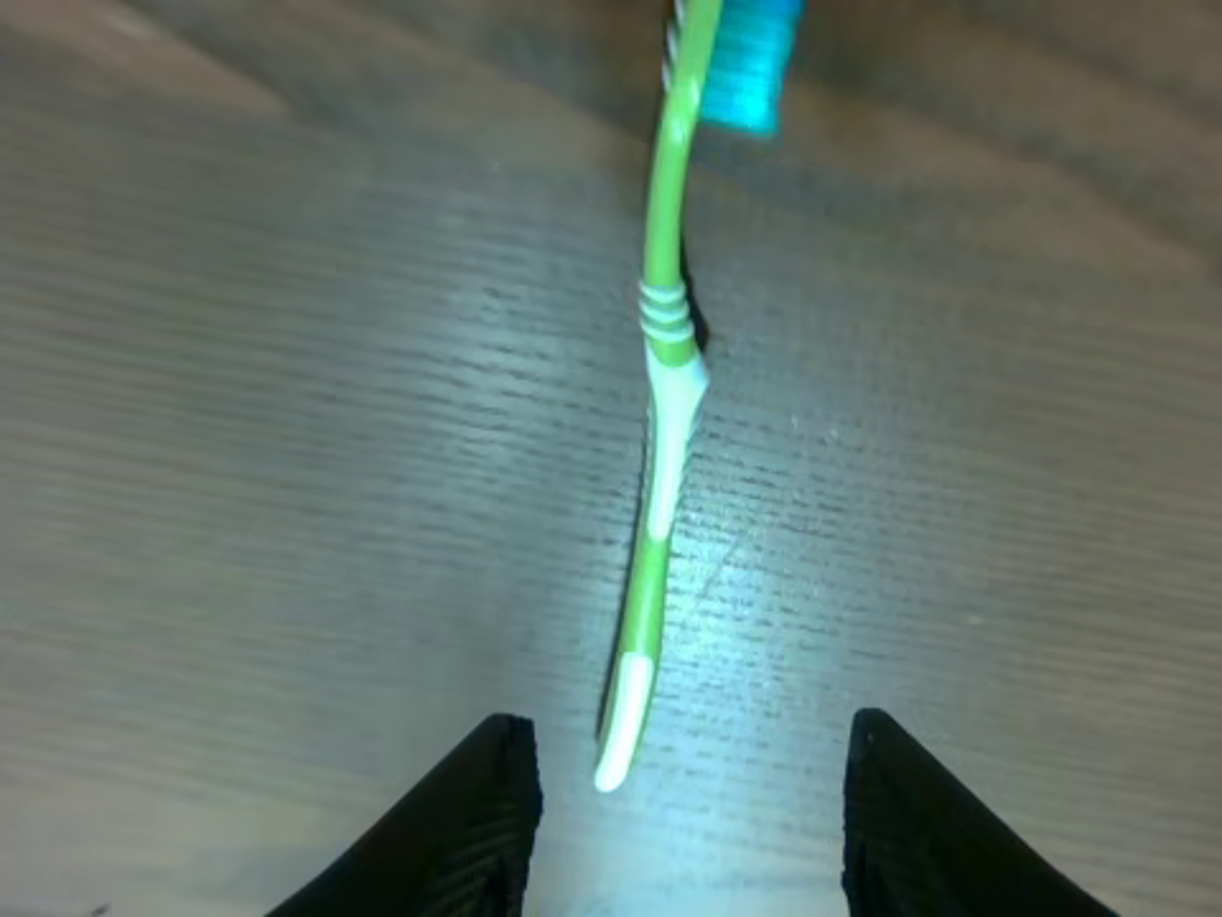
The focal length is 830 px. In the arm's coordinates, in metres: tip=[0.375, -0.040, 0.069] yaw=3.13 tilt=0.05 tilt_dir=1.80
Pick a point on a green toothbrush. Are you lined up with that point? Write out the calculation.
Green toothbrush: pixel (731, 36)
Spot straight below the gripper: (659, 466)
Gap right in the image ≈ 0.010 m
Gap up in the image ≈ 0.072 m
Image right, in the arm's axes = (cos(yaw), sin(yaw)) = (cos(3.13), sin(3.13)) = (-1.000, 0.012)
Image up, in the arm's axes = (-sin(yaw), cos(yaw)) = (-0.012, -1.000)
Move = gap right × image right + gap up × image up = 0.010 × (-1.000, 0.012) + 0.072 × (-0.012, -1.000) = (-0.011, -0.072) m
Target = tip + move = (0.375, -0.040) + (-0.011, -0.072) = (0.364, -0.112) m
Length of the move = √((-0.011)² + (-0.072)²) = 0.073 m
Lined up (within 0.02 m)? 0.073 ≥ 0.02, so no
